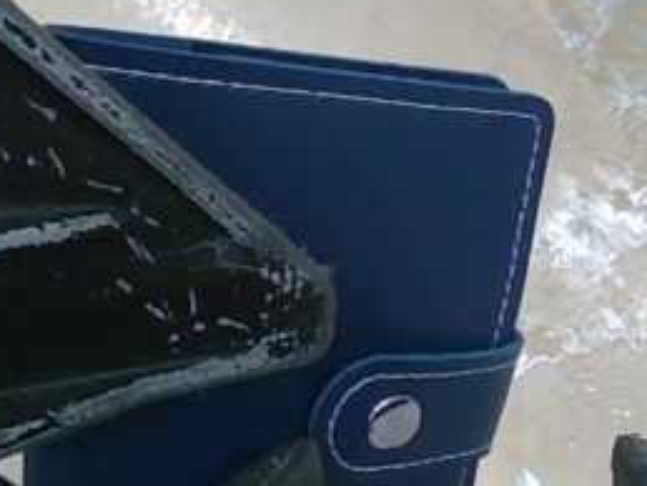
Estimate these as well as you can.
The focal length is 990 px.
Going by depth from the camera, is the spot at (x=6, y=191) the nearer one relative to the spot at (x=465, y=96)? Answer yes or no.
yes
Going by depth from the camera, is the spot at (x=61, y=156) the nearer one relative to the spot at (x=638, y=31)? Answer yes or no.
yes
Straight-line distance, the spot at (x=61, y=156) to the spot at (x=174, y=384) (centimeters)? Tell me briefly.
A string stretched from the spot at (x=61, y=156) to the spot at (x=174, y=384) would measure 3.1 cm.
